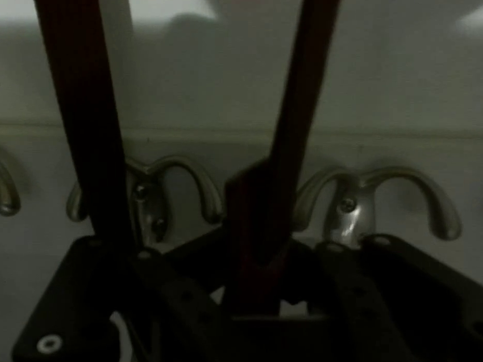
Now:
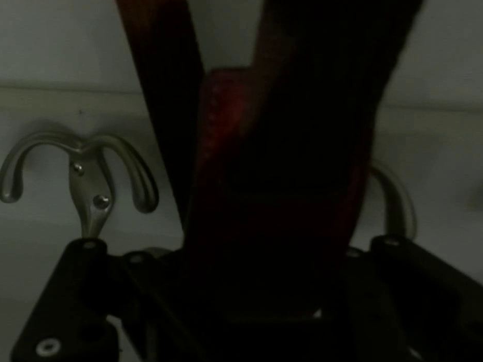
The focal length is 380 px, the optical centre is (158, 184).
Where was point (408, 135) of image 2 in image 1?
[433, 150]
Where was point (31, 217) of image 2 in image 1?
hidden
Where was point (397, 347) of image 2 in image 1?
on the gripper
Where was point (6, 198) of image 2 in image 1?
[74, 217]
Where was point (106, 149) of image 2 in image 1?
[171, 170]
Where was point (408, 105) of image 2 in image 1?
[422, 134]
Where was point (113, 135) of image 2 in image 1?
[180, 155]
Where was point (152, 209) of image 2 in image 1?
[218, 222]
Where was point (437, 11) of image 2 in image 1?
[433, 58]
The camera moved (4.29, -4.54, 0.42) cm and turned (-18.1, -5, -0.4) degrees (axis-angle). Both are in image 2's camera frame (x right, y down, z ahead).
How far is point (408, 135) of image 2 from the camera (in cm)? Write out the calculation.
Same point in image 1: (433, 150)
Lens distortion: small
Corrected for the turn = (433, 150) rotated by (18.1, 5, 0.4) degrees = (516, 16)
Parallax in y = 16 - 135 = -119 px
Pixels from centre = 16 - 184 = -168 px
Depth = (focal length · move down - pixels from centre · move ahead) / parallax = (380 · (-4.54) - (-168) · 0.42) / (-119) = (-1725.2 - (-70.56)) / (-119) = -1654.64 / (-119) = 13.9 cm
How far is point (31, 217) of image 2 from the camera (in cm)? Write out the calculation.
Same point in image 1: hidden, so can't triangulate
Depth by eye ≈ 19.7 cm
